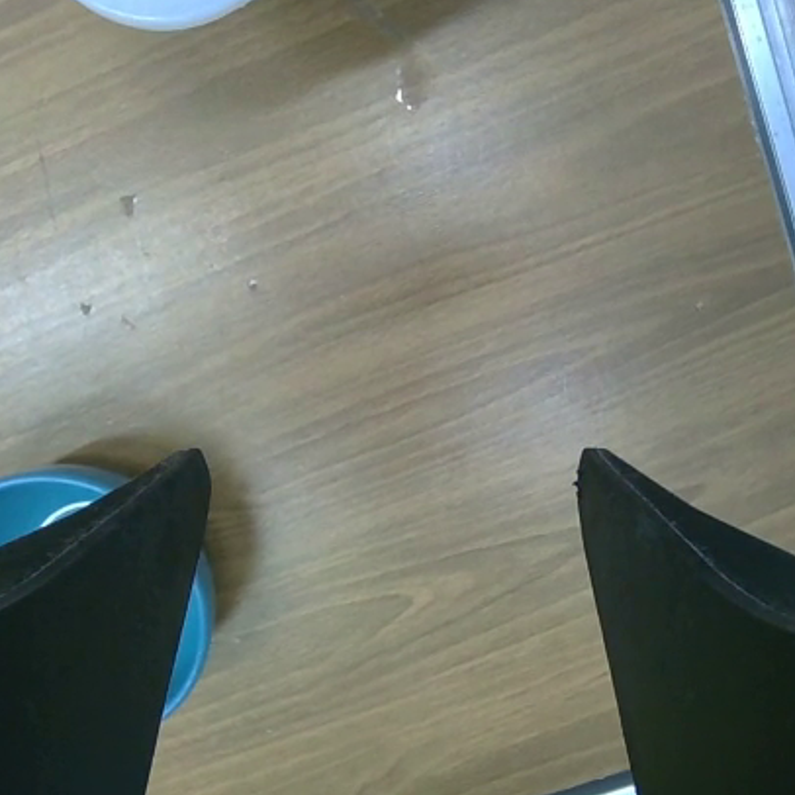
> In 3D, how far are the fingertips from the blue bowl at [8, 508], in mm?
The fingertips are 231 millimeters from the blue bowl at [8, 508].
